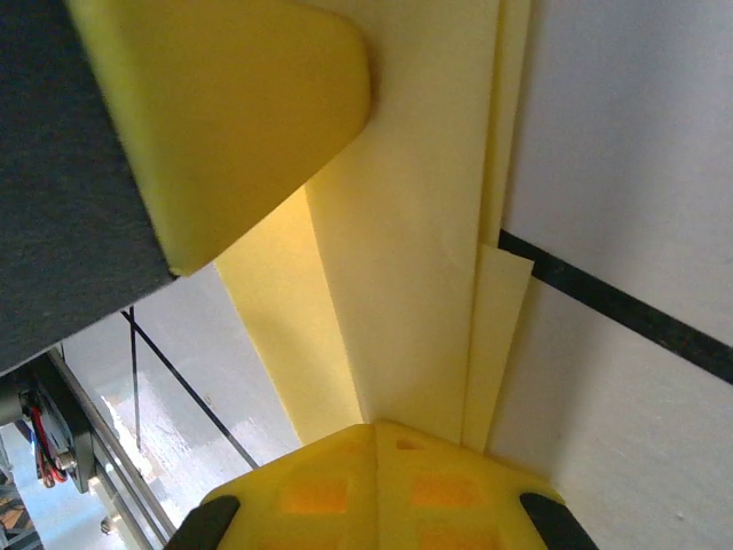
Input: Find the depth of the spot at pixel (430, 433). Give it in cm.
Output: 8.5 cm.
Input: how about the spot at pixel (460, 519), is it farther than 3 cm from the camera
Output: Yes.
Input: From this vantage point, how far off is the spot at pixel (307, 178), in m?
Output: 0.064 m.
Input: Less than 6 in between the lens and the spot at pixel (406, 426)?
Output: Yes.
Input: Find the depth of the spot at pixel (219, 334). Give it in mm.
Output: 130 mm.
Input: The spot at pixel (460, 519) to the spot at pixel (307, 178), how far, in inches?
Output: 2.0 in.
